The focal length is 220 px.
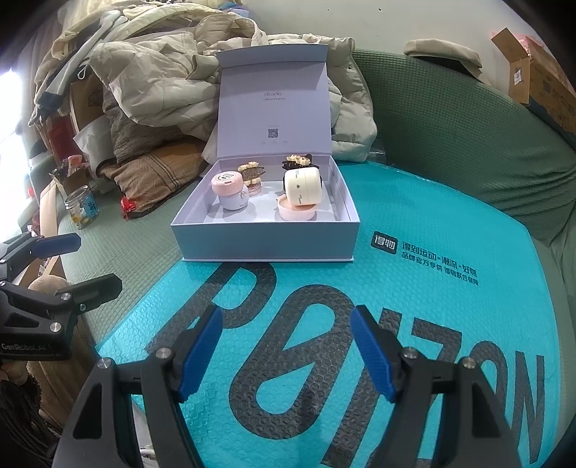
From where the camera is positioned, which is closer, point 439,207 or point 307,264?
point 307,264

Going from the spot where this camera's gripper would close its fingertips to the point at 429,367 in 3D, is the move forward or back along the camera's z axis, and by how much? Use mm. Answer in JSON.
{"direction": "back", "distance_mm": 68}

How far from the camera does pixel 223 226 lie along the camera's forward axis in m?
0.24

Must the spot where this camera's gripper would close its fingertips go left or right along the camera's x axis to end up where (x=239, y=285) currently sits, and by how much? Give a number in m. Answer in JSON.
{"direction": "left", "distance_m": 0.054}

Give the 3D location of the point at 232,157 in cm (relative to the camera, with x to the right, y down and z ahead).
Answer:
(-10.4, -17.8, 39.6)

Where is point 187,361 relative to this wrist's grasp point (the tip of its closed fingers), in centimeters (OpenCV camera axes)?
(-3.8, 0.5, -6.0)

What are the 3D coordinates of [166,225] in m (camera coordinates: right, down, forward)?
(-0.209, -0.041, 0.348)

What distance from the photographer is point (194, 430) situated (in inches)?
5.17

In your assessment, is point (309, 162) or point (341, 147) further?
point (341, 147)

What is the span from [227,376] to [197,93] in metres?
0.49

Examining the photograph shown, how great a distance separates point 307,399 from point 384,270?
0.586 ft

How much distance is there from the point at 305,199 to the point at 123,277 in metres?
0.29

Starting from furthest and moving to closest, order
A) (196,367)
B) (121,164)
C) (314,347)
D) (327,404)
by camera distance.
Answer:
(121,164), (314,347), (327,404), (196,367)

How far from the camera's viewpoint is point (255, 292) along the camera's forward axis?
0.797 ft

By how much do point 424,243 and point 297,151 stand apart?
276 mm

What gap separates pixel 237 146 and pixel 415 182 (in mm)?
402

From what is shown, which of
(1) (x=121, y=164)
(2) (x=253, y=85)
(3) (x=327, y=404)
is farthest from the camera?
(1) (x=121, y=164)

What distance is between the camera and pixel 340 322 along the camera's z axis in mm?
214

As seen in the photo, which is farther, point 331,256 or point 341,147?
point 341,147

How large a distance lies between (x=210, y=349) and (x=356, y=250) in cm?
23.7

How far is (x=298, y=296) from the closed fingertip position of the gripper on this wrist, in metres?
0.11

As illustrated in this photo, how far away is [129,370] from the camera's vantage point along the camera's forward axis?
62mm

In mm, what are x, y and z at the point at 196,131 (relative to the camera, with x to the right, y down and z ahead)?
(-200, -265, 418)

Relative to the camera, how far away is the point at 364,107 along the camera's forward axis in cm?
45.0

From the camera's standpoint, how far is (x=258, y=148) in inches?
15.33

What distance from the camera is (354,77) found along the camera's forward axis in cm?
41.8

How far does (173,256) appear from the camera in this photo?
29.1 cm
